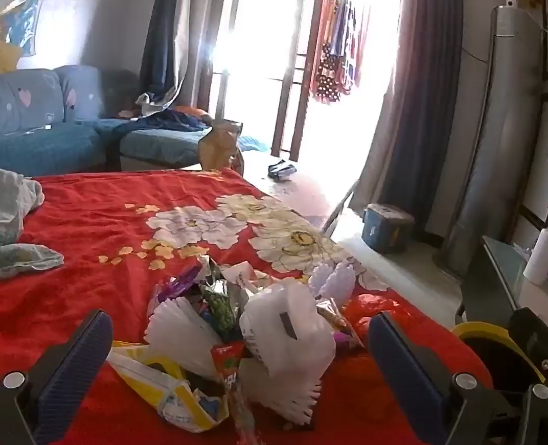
- point <271, 105> depth value: 8.7 feet.
- range to point <170, 239>: 1.4 feet.
- point <78, 80> range from camera: 7.3 feet.
- straight-line distance point <78, 80> to point <170, 239>: 9.0 feet.
- point <492, 308> depth: 2.9 feet.
- point <205, 129> distance from viewpoint: 7.6 feet.
- point <355, 231> distance to camera: 7.2 feet.
